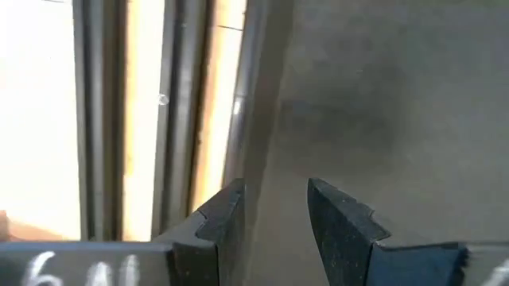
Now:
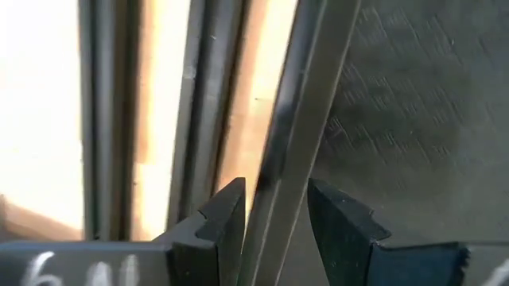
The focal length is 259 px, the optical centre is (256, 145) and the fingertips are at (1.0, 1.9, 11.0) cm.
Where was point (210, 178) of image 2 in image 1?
[185, 188]
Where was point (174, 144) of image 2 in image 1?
[155, 155]
